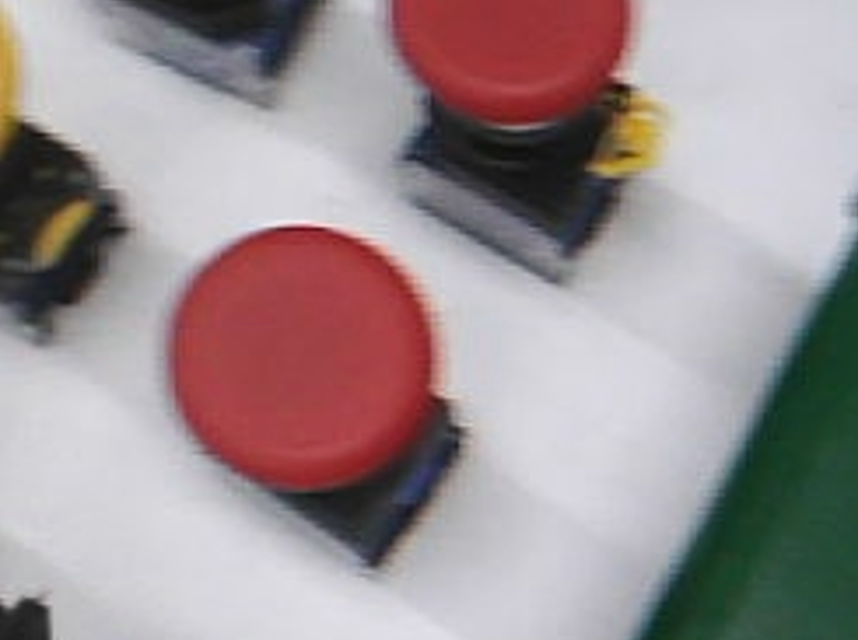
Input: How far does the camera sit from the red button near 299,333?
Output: It's roughly 238mm from the lens.
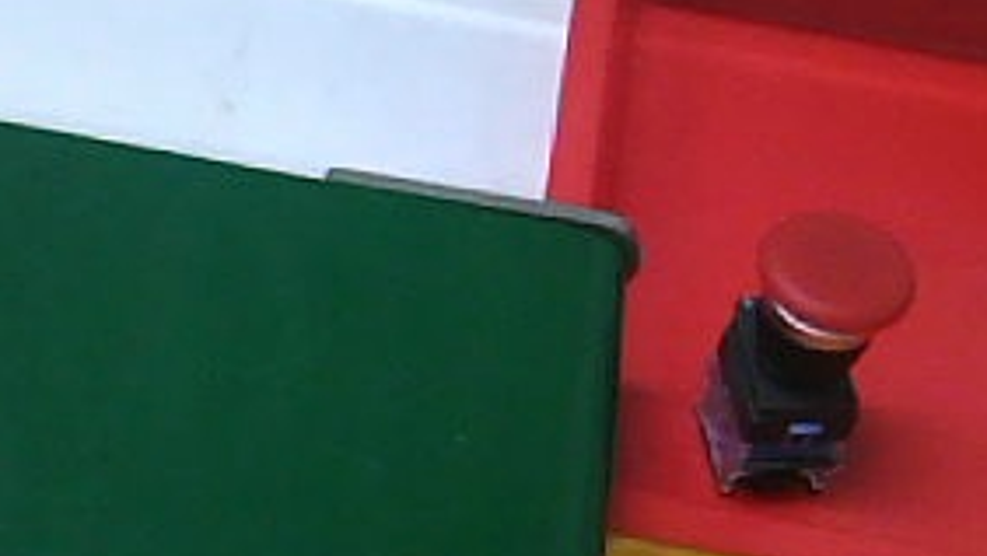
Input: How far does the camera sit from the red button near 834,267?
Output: It's roughly 411mm from the lens.
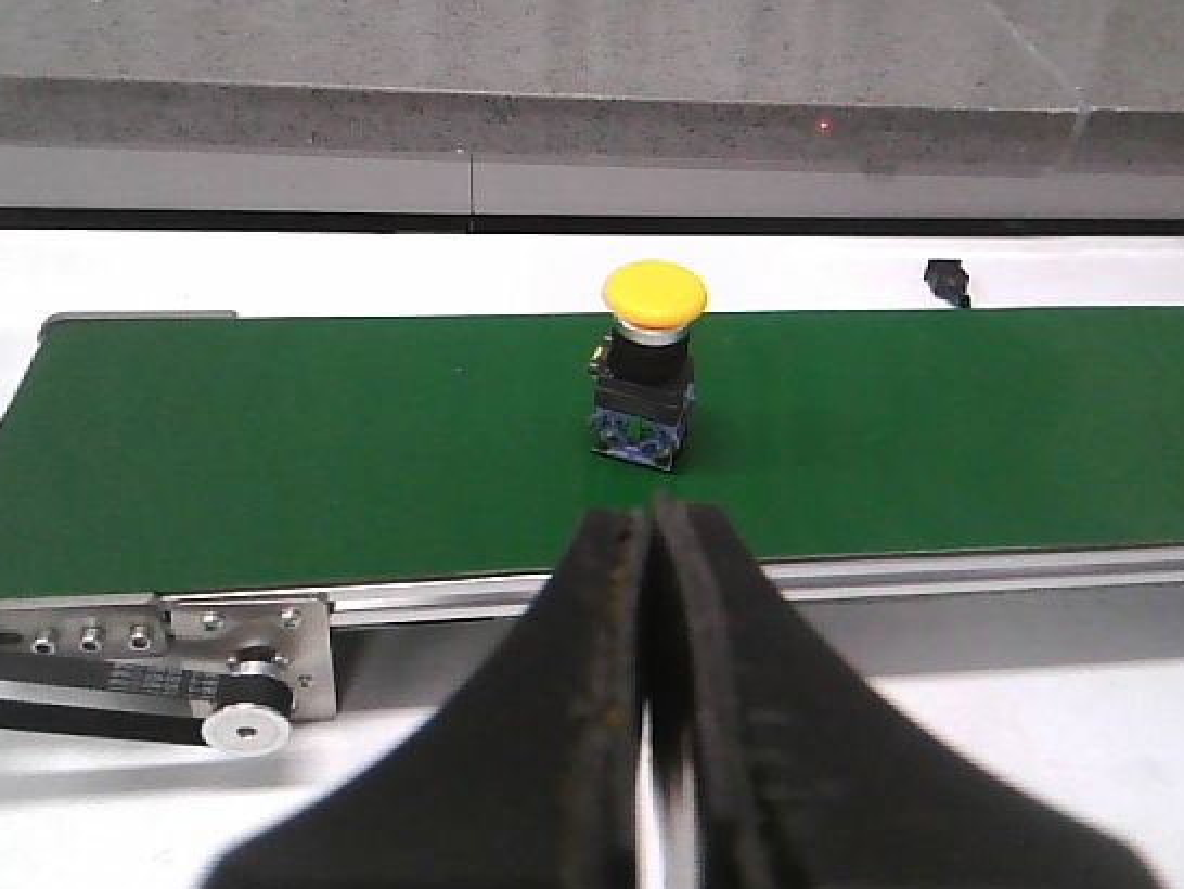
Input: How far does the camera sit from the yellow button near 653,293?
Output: It's roughly 378mm from the lens.
